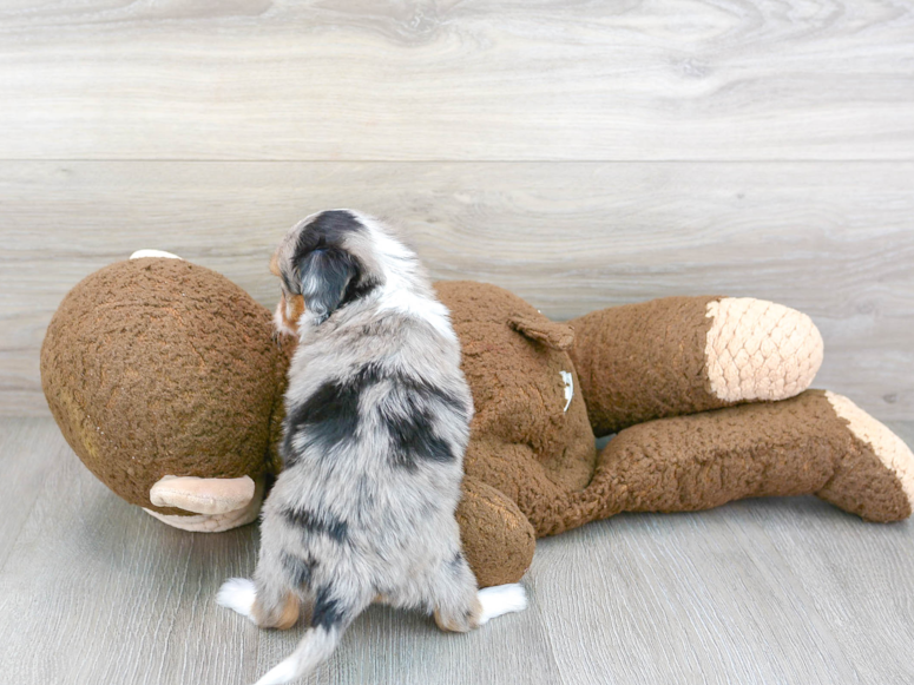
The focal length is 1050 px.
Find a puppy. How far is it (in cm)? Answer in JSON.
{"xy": [363, 447], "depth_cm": 55.8}
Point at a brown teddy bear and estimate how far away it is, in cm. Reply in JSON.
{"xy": [531, 388], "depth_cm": 66.7}
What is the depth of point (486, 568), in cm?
62.3
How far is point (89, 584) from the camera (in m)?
0.653
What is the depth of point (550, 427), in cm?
68.3
